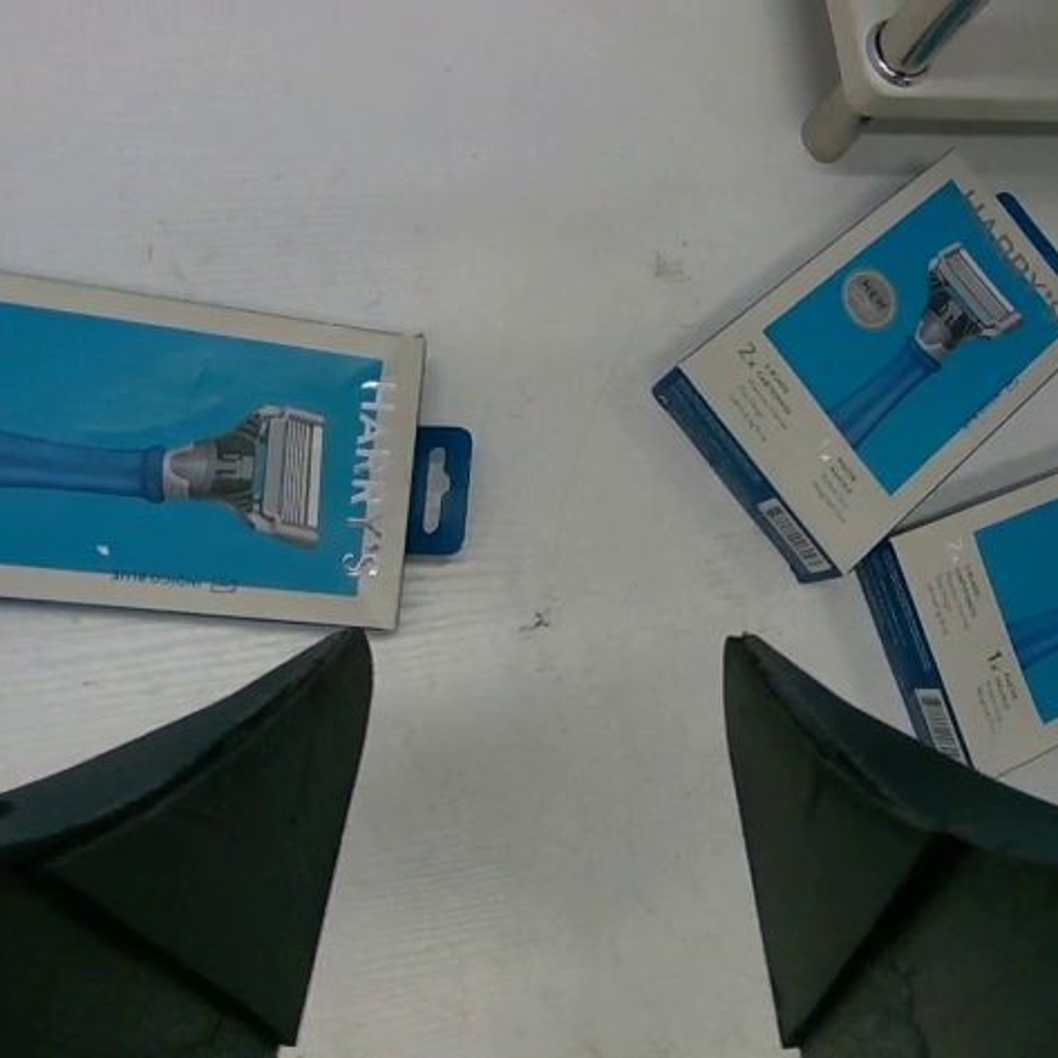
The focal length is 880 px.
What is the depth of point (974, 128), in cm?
45.7
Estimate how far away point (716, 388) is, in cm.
36.0
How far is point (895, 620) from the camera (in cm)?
38.2
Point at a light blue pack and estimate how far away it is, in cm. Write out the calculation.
Pixel: (835, 403)
Endpoints: (808, 263), (962, 460)
Size in the image = √((962 − 808)² + (460 − 263)²) = 250 px
True size ≈ 11.0 cm
Distance from the camera = focal length × true size ÷ size in the image = 880 × 11.0 ÷ 250 = 38.7 cm
